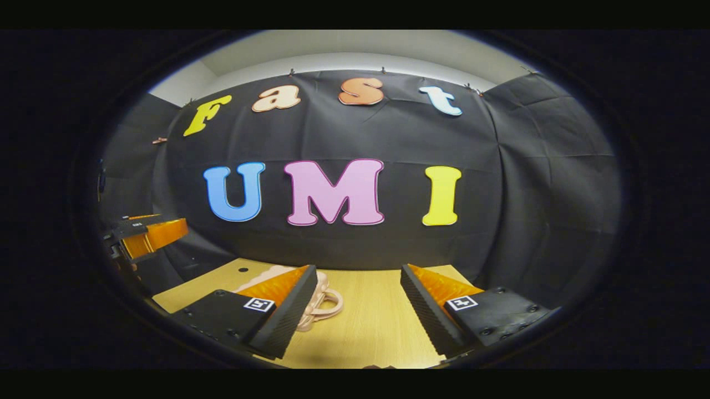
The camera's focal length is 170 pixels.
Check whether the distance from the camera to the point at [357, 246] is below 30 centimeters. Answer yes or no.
no
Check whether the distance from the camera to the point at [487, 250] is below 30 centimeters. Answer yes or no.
no
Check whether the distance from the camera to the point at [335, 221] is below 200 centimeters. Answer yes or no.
yes
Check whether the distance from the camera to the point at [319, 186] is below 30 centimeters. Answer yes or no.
no
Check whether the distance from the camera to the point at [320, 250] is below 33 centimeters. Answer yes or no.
no
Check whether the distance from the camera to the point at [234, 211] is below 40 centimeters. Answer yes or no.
no
